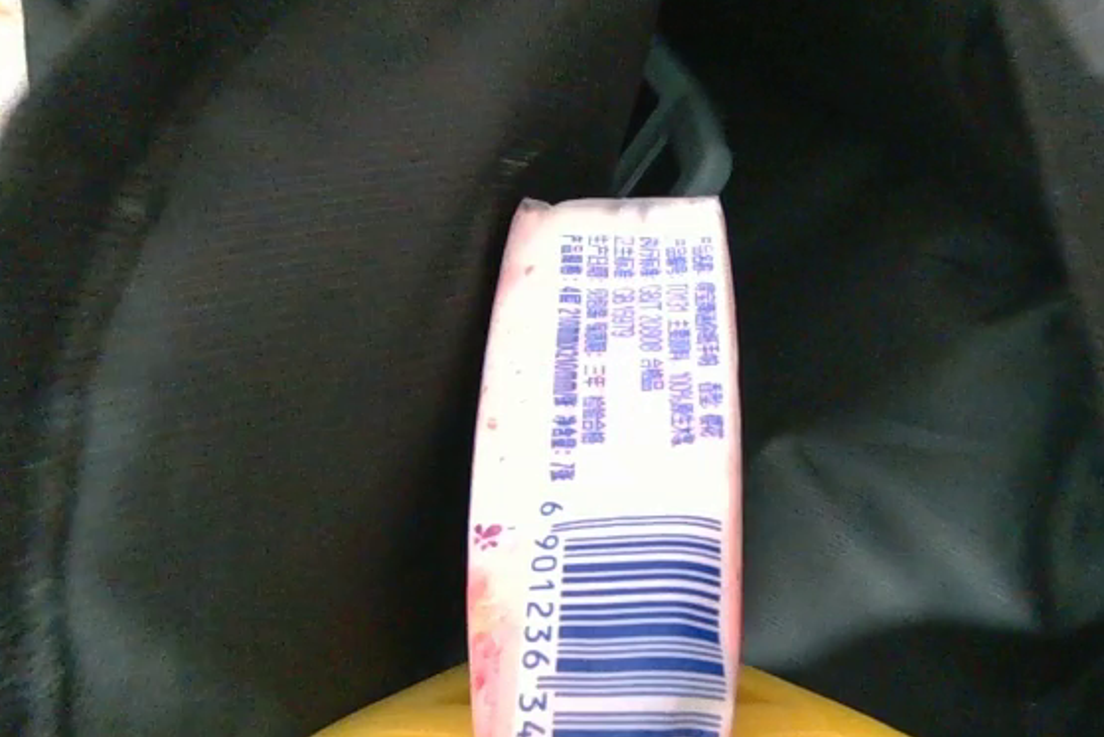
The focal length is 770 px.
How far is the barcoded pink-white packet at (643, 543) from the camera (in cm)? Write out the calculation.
Actual size ≈ 2.2 cm
Edge pixels: (471, 543), (739, 543)
Apparent size = 739 - 471 = 268 px
Depth = focal length * actual size / apparent size = 770 * 2.2 / 268 = 6.3 cm
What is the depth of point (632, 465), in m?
0.07
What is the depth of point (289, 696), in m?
0.07
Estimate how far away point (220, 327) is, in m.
0.07
